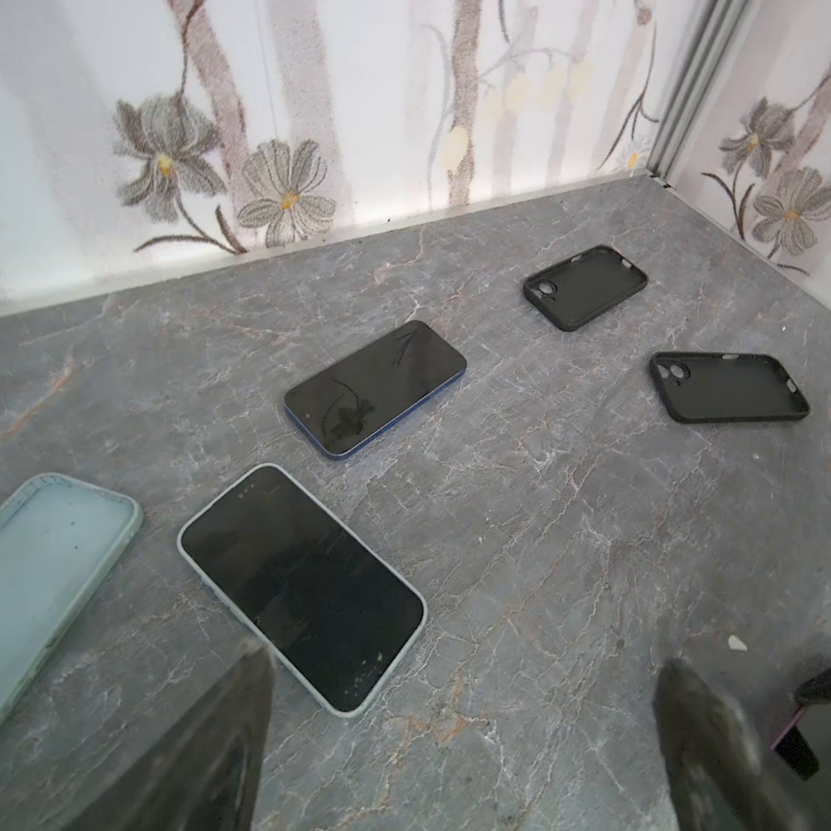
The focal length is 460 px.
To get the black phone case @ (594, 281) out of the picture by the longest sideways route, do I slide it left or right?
left
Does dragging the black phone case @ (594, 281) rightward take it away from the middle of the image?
yes
